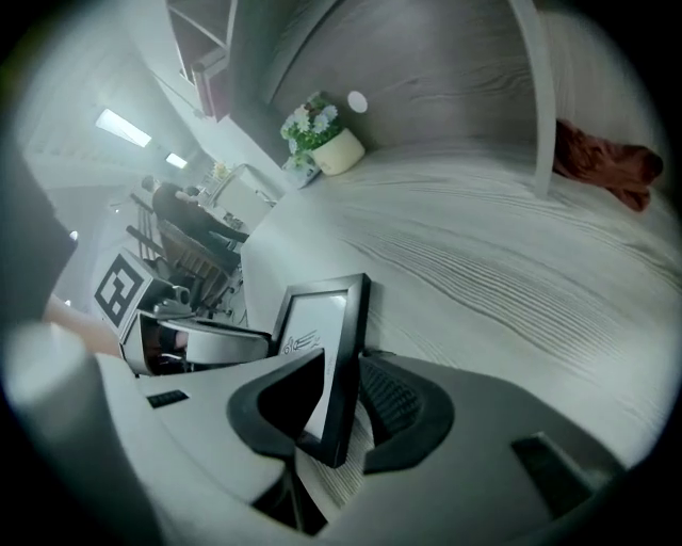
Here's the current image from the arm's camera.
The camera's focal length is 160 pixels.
The range from the camera to the point at (295, 142) is twenty-nine centimetres.
From the viewpoint of this photo, the point at (478, 299) is nine centimetres away.
The depth of the point at (447, 162) is seventeen centimetres.
